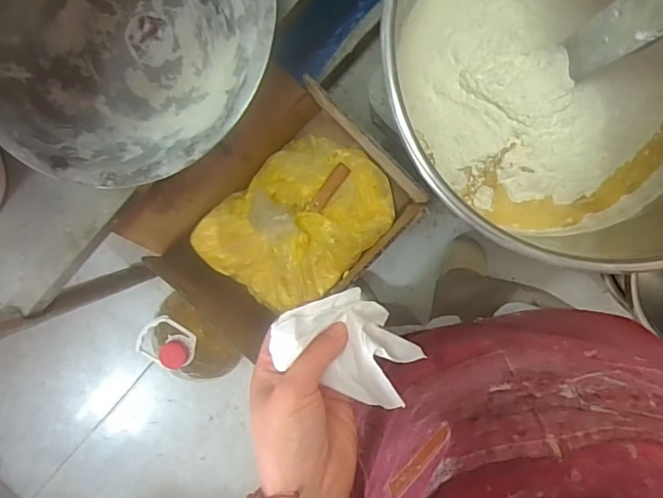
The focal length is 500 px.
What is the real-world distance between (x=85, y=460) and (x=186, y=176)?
0.824 meters

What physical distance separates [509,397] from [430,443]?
72mm

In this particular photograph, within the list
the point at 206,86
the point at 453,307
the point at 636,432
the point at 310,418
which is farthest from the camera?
the point at 453,307

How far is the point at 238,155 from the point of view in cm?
76.4

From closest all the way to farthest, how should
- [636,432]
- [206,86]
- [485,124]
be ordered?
[636,432], [206,86], [485,124]

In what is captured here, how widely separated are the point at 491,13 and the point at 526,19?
4.5 centimetres

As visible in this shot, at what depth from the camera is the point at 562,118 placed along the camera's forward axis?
0.680 meters

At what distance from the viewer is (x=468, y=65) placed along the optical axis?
2.250 feet

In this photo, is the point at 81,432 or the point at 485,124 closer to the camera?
the point at 485,124

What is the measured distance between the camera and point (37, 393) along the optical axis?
1.163 meters

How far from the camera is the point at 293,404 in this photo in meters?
0.283

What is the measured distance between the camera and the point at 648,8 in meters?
0.448

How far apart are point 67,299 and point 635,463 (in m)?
0.735

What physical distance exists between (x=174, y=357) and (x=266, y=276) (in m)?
0.203

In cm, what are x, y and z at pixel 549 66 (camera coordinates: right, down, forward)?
(28.2, -23.6, 64.6)

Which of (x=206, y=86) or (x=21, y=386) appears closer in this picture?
(x=206, y=86)

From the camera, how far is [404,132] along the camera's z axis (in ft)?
1.643

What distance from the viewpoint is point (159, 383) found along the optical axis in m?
1.196

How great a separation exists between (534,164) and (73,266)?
640 millimetres

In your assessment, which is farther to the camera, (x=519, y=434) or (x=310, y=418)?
(x=519, y=434)

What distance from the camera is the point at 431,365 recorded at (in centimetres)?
51.5

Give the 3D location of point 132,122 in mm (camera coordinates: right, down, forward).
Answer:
(-251, -160, 630)

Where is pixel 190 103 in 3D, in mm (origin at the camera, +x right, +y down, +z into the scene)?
(-175, -181, 621)
